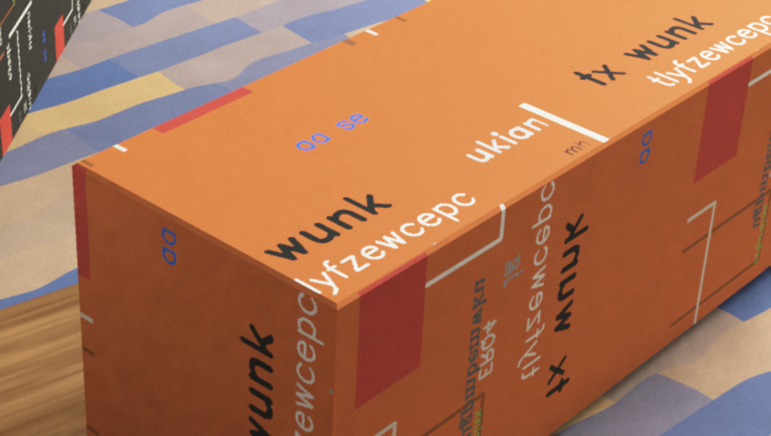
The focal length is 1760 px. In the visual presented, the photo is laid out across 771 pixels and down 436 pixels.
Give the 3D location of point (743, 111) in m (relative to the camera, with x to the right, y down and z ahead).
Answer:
(0.085, -0.025, 0.418)

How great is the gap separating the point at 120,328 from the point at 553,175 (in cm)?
9.5

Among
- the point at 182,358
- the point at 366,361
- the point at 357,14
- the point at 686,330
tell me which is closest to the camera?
the point at 366,361

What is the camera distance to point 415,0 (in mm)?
609

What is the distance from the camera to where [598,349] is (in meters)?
0.407

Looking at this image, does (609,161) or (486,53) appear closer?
(609,161)

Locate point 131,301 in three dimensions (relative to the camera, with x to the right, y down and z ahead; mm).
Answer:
(-52, 17, 359)

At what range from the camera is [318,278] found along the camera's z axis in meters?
0.323

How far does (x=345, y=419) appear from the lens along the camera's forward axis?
0.333 meters

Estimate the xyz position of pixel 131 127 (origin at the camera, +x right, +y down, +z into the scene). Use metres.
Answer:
(-0.076, -0.027, 0.523)

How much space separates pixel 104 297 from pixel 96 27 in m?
0.231

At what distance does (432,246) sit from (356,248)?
1.4cm

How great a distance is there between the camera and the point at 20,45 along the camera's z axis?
51.2 cm

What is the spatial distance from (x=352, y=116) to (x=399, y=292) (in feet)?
0.194

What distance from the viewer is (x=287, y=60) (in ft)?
1.855

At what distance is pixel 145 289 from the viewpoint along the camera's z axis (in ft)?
1.163

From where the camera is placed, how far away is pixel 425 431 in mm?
359

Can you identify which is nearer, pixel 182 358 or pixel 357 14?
pixel 182 358

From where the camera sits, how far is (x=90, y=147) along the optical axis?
1.681 ft

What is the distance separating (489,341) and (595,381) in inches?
2.22

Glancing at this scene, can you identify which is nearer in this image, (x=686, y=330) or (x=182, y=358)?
(x=182, y=358)

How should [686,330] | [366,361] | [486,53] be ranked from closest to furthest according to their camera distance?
[366,361], [486,53], [686,330]

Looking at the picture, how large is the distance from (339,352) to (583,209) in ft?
0.254
